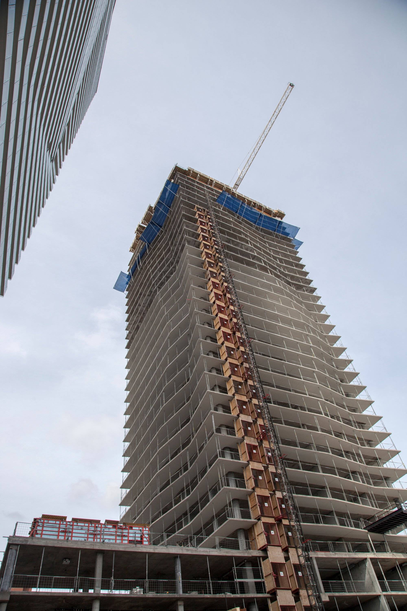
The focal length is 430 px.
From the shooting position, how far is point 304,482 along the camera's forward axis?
40656 mm

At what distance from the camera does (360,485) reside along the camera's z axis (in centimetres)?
4288

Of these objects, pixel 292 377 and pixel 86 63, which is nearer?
pixel 292 377

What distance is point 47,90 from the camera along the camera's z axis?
1481 inches

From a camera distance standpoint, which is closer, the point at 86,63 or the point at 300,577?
the point at 300,577

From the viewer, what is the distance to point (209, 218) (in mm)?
65500

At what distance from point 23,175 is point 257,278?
33483 millimetres

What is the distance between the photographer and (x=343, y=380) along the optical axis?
59281 millimetres

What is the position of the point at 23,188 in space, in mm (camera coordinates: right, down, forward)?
(-16896, -10949, 39812)

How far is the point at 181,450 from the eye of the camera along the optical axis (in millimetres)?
44656

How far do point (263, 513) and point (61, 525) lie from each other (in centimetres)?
1519

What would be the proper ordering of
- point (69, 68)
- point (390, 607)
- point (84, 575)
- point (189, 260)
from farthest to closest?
point (189, 260), point (69, 68), point (390, 607), point (84, 575)

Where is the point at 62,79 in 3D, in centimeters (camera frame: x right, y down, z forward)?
(-1432, -2295, 4312)

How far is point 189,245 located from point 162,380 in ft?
60.9

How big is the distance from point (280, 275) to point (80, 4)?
1739 inches

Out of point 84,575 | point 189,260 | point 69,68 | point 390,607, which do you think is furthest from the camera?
point 189,260

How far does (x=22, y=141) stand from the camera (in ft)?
111

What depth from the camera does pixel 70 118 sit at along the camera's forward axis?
2402 inches

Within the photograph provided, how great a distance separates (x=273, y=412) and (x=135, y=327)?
34.7m

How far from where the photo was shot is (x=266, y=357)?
157ft

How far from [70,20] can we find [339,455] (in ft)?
162

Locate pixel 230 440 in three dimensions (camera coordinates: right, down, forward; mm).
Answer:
(2376, 11936, 37750)

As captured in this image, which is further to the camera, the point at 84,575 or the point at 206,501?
the point at 206,501
